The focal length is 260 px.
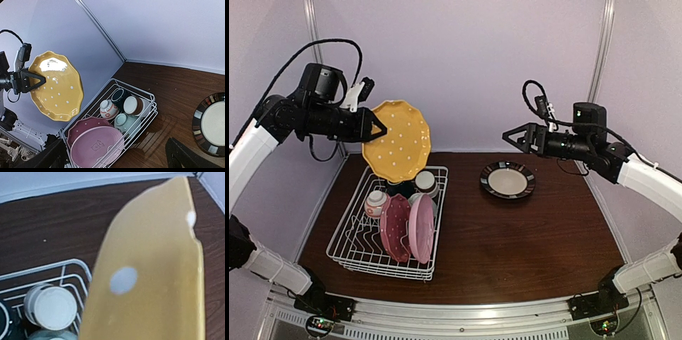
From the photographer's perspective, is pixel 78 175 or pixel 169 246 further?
pixel 78 175

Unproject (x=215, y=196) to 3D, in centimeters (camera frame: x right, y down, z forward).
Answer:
(38.0, -22.2, 89.2)

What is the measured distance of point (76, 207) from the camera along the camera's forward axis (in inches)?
25.10

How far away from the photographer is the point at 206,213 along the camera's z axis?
79.5cm

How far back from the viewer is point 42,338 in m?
0.373

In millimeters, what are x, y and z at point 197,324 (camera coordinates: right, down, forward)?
(15, 12, 44)

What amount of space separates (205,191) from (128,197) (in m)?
0.332

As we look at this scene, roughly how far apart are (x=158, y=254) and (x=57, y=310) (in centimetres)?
33.1

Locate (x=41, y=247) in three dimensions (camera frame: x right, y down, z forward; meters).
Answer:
(-0.152, -0.018, 0.548)

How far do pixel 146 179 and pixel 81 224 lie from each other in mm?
300

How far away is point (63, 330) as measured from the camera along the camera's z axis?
1.298 feet

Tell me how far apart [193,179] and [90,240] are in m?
0.505

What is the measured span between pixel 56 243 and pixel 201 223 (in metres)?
0.444

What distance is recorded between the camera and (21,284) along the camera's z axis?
0.490 m

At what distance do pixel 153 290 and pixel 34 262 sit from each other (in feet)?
1.642

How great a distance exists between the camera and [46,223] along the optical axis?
58.5cm

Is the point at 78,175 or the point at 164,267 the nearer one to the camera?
the point at 164,267

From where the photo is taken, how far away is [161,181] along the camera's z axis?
2.656ft

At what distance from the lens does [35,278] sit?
506 mm

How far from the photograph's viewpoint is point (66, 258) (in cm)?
55.1
